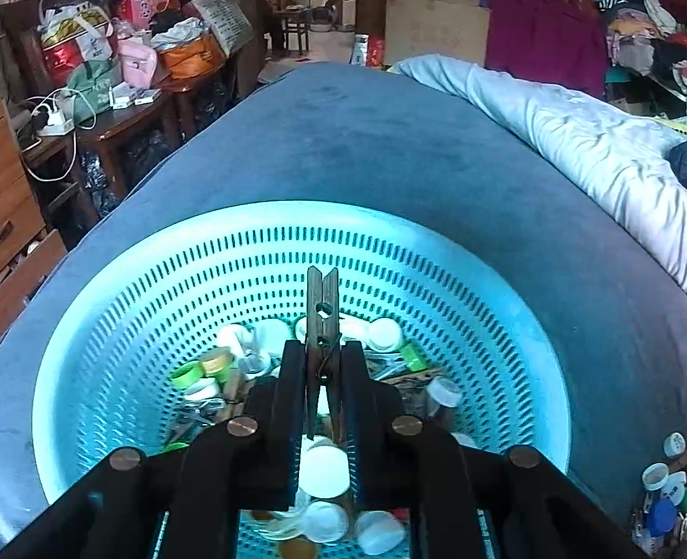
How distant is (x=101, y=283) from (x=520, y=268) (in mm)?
482

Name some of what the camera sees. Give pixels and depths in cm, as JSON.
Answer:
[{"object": "turquoise basket", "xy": [81, 361], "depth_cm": 21.6}, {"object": "bed", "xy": [382, 147], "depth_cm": 69.8}, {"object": "wooden clothespin", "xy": [323, 323], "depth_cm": 12.5}]

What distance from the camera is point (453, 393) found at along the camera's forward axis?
0.300 metres

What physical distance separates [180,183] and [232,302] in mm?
307

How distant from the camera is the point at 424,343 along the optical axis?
35.2cm

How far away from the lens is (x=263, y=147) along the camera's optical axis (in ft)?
2.188

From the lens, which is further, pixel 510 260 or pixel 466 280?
pixel 510 260

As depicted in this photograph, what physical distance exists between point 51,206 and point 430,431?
1306mm

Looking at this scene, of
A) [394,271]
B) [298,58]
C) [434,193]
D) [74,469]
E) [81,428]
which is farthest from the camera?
[298,58]

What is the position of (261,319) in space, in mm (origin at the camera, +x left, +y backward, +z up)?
(81, -375, -40)

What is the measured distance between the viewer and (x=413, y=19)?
4.267 feet

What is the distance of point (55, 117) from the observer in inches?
33.33

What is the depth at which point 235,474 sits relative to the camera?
0.225 ft

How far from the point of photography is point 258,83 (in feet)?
8.153

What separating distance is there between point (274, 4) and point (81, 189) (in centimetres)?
315.8

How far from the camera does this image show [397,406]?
0.090 metres

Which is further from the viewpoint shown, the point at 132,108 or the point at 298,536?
the point at 132,108

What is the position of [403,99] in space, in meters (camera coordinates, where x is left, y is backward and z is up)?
(-0.163, -0.919, 0.467)
